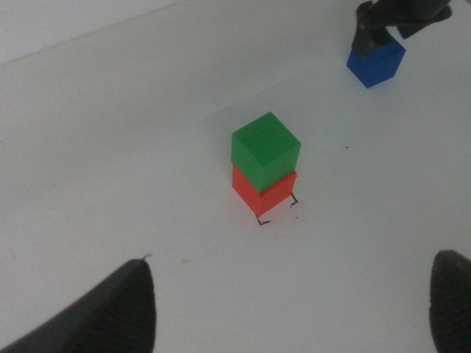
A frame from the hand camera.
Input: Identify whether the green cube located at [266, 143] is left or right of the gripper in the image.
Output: left
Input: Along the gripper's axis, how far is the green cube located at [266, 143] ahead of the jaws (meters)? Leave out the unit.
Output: 0.316
